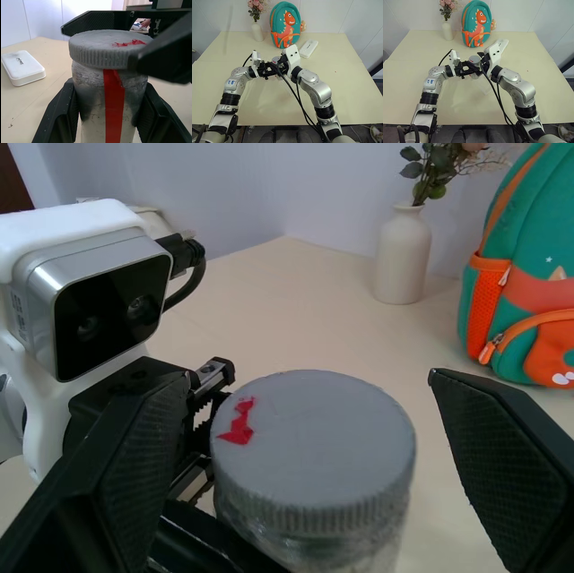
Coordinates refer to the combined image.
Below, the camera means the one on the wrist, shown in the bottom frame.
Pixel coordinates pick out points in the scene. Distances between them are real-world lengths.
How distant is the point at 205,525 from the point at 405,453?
2.09 inches

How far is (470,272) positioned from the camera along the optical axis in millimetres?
364

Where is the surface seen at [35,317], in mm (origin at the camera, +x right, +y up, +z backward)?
(-64, 10, -92)

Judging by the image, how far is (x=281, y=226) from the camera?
83.5 cm

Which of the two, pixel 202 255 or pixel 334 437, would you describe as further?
pixel 202 255

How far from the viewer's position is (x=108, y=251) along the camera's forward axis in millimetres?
99

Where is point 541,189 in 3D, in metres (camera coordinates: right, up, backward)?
(0.228, 0.144, -0.310)

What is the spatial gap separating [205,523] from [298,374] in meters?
0.046

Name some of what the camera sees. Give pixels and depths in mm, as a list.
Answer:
- vase [403,255]: 496 mm
- lid [314,448]: 76 mm

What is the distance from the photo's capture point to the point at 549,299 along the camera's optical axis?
0.329 metres

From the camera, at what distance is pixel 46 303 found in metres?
0.087

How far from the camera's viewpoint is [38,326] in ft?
0.309

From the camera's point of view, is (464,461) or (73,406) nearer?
(464,461)

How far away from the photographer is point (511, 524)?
6.7 cm

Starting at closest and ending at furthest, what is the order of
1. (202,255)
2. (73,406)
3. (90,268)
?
(90,268), (73,406), (202,255)

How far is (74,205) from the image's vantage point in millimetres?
100

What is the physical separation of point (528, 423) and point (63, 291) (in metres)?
0.106

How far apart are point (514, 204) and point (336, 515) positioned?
0.365 meters
